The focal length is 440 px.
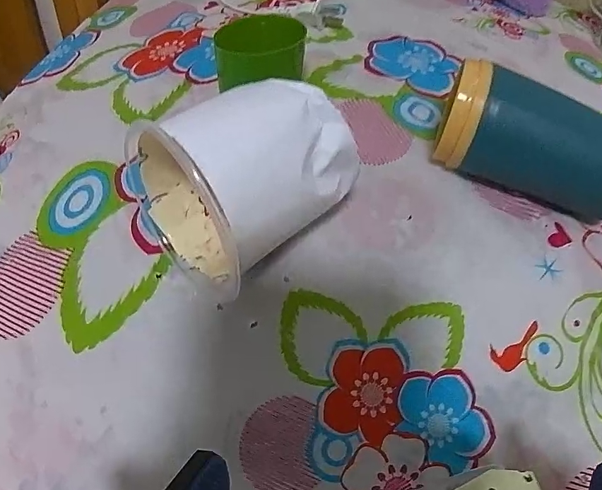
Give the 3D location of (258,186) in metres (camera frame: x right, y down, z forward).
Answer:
(-0.014, -0.019, 0.143)

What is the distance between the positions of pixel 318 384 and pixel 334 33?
0.877ft

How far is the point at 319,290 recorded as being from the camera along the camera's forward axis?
18.2 cm

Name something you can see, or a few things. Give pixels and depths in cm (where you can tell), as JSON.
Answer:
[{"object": "flowered tablecloth", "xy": [120, 375], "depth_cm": 16.2}, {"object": "white paper-wrapped cup", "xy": [247, 177], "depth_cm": 14.0}, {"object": "teal tumbler", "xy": [544, 149], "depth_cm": 18.0}, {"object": "small green cup", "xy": [259, 50]}]

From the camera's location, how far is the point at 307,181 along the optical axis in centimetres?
15.8

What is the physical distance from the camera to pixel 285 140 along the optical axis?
0.149 m

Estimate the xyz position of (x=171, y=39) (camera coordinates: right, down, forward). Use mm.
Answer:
(-111, -167, 314)

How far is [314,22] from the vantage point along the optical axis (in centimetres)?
31.0

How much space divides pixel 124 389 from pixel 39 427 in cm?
4.6

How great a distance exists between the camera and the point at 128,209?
0.211 metres

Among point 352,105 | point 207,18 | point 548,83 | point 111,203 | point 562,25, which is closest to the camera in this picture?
point 111,203

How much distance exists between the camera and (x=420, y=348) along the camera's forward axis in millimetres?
166

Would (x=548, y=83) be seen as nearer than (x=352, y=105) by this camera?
No

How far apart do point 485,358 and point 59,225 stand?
22.0 cm

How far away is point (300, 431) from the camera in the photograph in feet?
0.486

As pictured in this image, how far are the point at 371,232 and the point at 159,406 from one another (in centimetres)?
11.9

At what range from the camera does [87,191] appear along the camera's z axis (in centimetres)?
22.0

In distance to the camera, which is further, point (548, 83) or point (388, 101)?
point (548, 83)
